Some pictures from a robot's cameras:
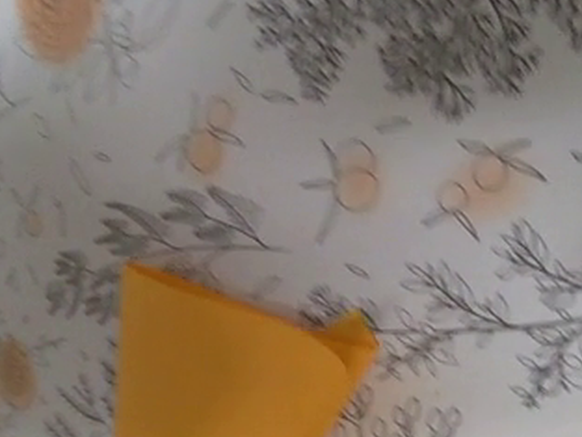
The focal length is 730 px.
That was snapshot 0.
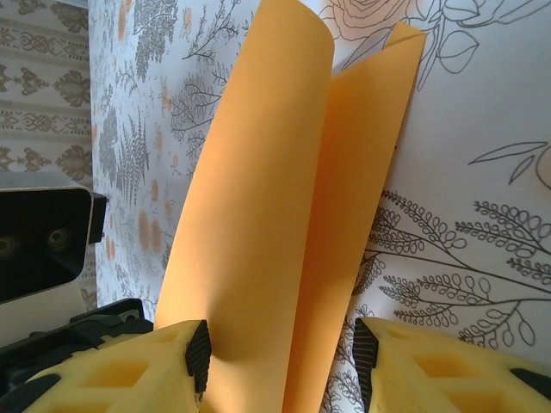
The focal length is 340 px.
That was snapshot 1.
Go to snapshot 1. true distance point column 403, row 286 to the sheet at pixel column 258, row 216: 4.5 centimetres
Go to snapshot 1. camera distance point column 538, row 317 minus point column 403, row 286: -2.5 centimetres
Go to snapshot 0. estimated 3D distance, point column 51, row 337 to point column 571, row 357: 17.8 centimetres
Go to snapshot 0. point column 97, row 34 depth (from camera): 20.8 centimetres
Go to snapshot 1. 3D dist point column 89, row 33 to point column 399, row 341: 70.8 centimetres
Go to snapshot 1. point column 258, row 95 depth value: 9.1 centimetres
